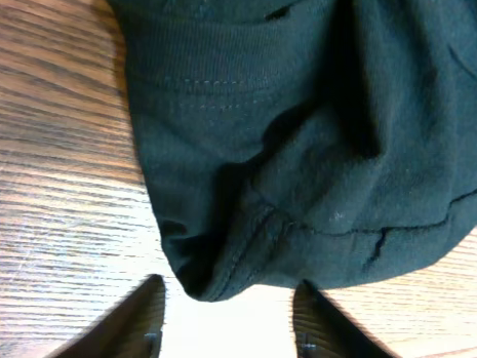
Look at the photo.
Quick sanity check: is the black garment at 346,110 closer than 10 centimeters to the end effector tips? yes
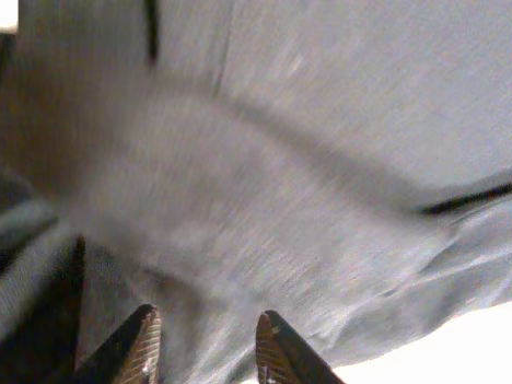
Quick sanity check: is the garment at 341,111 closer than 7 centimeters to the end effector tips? no
